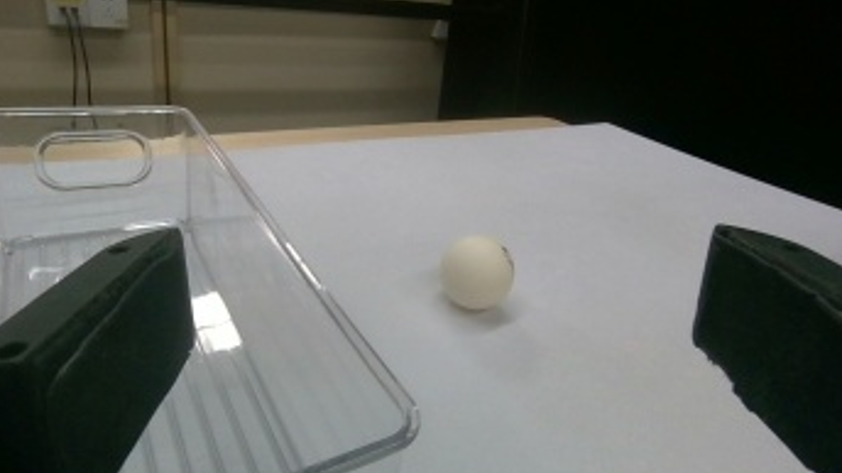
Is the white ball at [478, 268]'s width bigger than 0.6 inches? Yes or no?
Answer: yes
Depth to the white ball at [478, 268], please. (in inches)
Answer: 10.7
